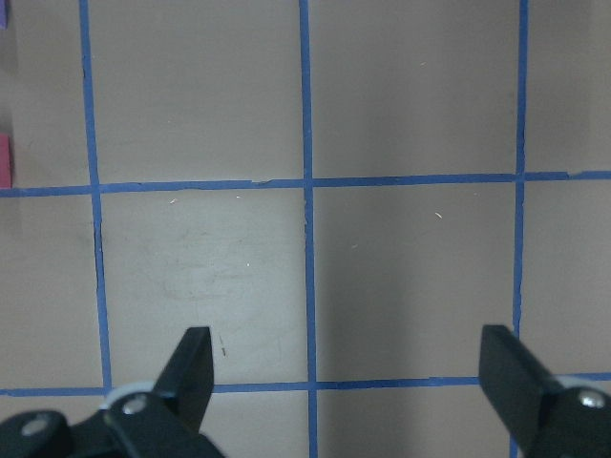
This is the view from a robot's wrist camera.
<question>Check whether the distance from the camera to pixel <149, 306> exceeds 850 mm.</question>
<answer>no</answer>
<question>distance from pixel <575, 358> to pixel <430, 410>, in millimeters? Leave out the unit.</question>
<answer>183</answer>
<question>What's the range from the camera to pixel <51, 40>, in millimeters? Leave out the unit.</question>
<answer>485</answer>
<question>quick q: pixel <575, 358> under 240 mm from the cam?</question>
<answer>no</answer>
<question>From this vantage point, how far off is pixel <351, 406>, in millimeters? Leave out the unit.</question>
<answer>530</answer>
